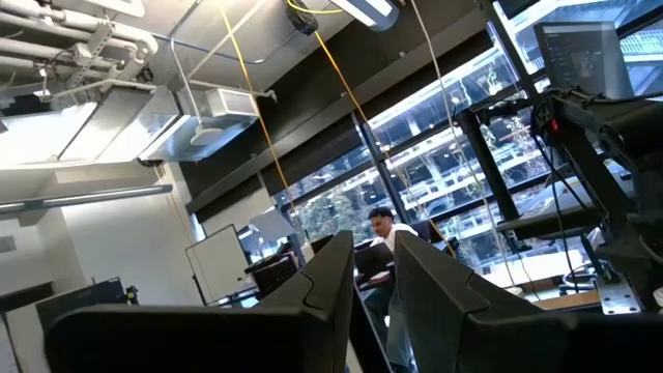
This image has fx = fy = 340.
(1) For this image, determine the depth of the spot at 177,123. Answer in m. Round it. Leave out the unit.
Solution: 2.9
(2) Given the spot at 186,40 and the spot at 213,222, return the one closer to the camera.
Solution: spot at 186,40
(3) Estimate the extra distance from the camera to the spot at 269,165 compared with the spot at 371,155. Answer in m. Round it. Leave out the unit.
Solution: 0.5
(4) How far is the spot at 98,247 from where the picture was taken in m? Round it. Leave out the unit.
Solution: 3.5
(5) Estimate depth: the spot at 12,184. Answer in m. Round it. Leave out the unit.
Solution: 3.1
